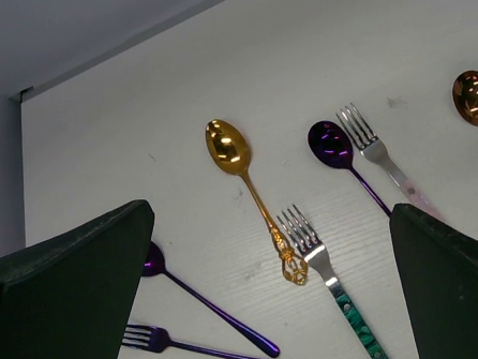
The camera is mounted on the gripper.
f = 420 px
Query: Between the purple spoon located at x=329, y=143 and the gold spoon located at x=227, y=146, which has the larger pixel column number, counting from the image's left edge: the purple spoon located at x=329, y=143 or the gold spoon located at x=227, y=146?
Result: the purple spoon
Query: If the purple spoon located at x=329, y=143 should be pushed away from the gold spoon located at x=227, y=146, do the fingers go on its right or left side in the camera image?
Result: left
